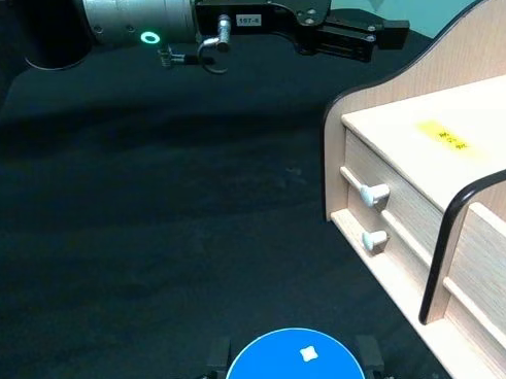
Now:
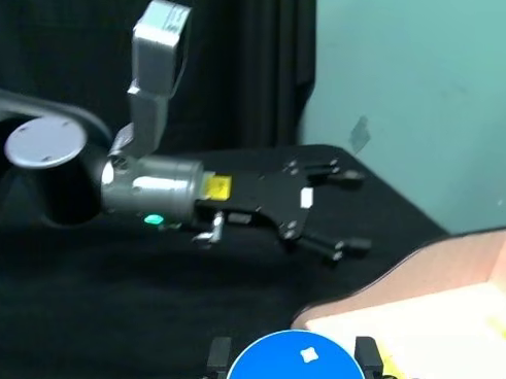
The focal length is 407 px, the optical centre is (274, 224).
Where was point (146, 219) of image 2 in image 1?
[142, 37]
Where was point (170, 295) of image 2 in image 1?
[188, 151]
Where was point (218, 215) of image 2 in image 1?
[224, 20]
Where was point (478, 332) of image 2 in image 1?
out of view
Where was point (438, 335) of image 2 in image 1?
[503, 110]
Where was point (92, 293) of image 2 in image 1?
[105, 159]
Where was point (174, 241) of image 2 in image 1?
[187, 107]
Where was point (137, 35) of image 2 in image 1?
out of view
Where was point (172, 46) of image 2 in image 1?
out of view
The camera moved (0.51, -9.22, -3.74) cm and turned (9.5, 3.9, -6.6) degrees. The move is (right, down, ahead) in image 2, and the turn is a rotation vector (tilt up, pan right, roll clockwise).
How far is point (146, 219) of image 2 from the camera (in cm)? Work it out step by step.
Match in image 1: (142, 37)
Lens distortion: small
With the camera's turn undone = (142, 37) rotated by (-9.5, -3.9, 6.6) degrees = (138, 96)
Disparity in y = 96 − 219 = -123 px
Pixels from centre = 96 − 224 = -128 px
Depth = (focal length × move down − pixels from centre × move ahead) ÷ disparity = (407 × (-9.22) − (-128) × (-3.74)) ÷ (-123) = (-3752.54 − 478.72) ÷ (-123) = -4231.26 ÷ (-123) = 34.4 cm
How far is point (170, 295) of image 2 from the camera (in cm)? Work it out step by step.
Match in image 1: (188, 151)
Lens distortion: small
With the camera's turn undone = (188, 151) rotated by (-9.5, -3.9, 6.6) degrees = (166, 208)
Disparity in y = 208 − 295 = -87 px
Pixels from centre = 208 − 224 = -16 px
Depth = (focal length × move down − pixels from centre × move ahead) ÷ disparity = (407 × (-9.22) − (-16) × (-3.74)) ÷ (-87) = (-3752.54 − 59.84) ÷ (-87) = -3812.38 ÷ (-87) = 43.8 cm
